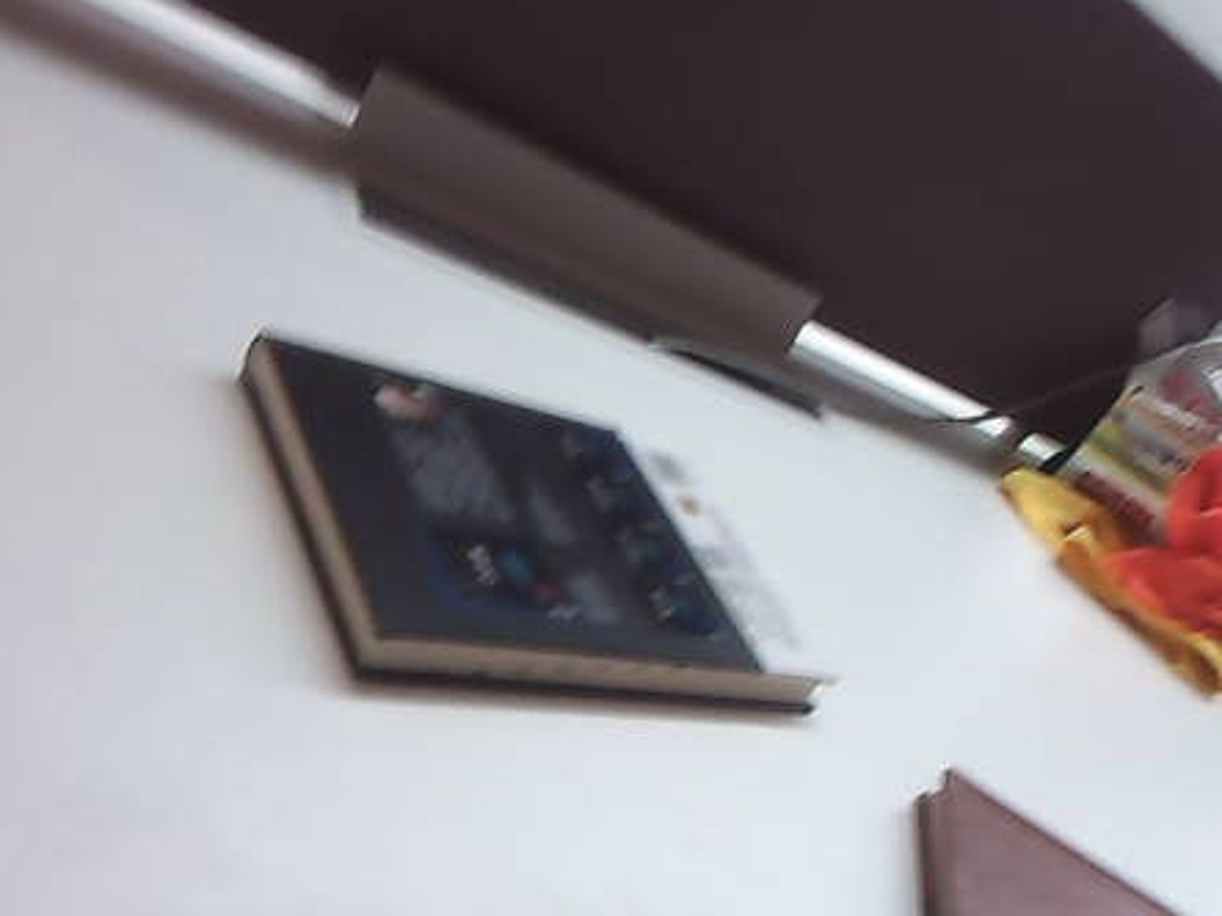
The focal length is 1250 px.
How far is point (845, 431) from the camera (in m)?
0.957
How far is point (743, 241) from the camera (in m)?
0.948
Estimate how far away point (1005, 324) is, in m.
1.075
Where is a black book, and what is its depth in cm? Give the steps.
Pixel: (528, 528)
Edges: (288, 494), (790, 637)
Apparent span = sqrt((790 - 288)^2 + (637 - 494)^2) = 522 px
Real span ≈ 23.8 cm
Distance = focal length * real span / apparent span = 1250 * 23.8 / 522 = 57.0 cm
